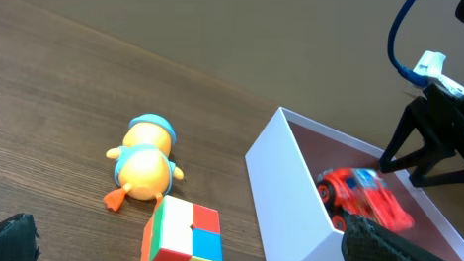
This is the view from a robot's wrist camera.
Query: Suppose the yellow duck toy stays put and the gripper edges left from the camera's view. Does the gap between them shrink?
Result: Yes.
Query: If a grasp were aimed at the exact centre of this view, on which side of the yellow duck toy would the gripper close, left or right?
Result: Right.
